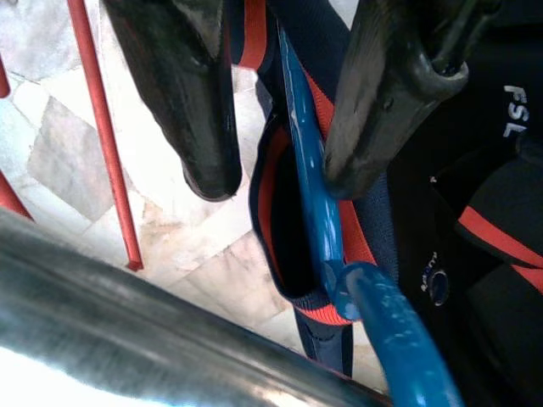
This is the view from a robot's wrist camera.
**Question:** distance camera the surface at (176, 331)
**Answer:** 6.2 cm

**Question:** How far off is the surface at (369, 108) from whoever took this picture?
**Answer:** 6.6 cm

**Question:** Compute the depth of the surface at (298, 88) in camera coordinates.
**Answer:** 12.0 cm

